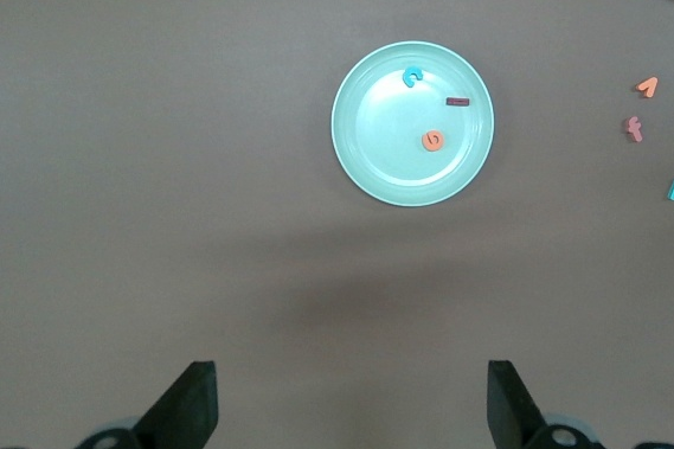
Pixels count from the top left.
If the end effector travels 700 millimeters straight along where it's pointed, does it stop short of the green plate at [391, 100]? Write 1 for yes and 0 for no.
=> 0
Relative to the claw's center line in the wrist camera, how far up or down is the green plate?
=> up 146 millimeters
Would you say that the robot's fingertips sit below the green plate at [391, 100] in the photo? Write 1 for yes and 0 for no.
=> 1
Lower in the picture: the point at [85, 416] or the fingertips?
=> the point at [85, 416]
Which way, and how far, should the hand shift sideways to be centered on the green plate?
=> right 20 millimeters
